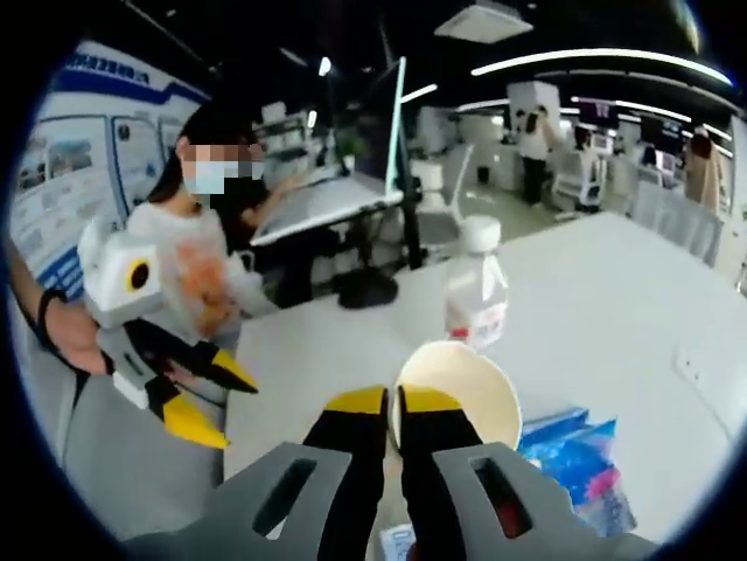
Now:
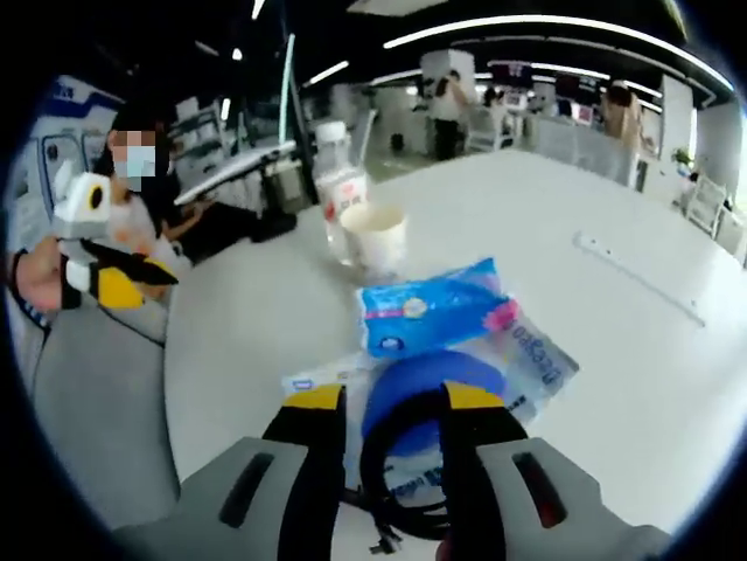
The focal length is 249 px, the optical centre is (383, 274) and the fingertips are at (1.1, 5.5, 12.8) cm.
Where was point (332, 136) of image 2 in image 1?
[483, 245]
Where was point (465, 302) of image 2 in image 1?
[576, 465]
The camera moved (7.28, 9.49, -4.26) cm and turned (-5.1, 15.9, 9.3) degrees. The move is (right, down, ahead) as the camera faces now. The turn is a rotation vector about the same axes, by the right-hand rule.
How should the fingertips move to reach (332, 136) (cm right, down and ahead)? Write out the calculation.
In image 1: (483, 245)
Lens distortion: too large to triangulate
Depth ≈ 22.3 cm
Right of the camera ≈ -5.3 cm
Down from the camera ≈ -14.2 cm
Offset = (right, down, depth) − fingertips = (-5.3, -14.2, 22.3) − (1.1, 5.5, 12.8) = (-6.4, -19.7, 9.5) cm
Between the fingers? no
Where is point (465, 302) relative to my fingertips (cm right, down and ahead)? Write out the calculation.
In image 1: (576, 465)
Lens distortion: too large to triangulate
Depth ≈ 20.4 cm
Right of the camera ≈ 7.0 cm
Down from the camera ≈ 2.4 cm
Offset = (right, down, depth) − fingertips = (7.0, 2.4, 20.4) − (1.1, 5.5, 12.8) = (5.9, -3.1, 7.6) cm
Between the fingers? no
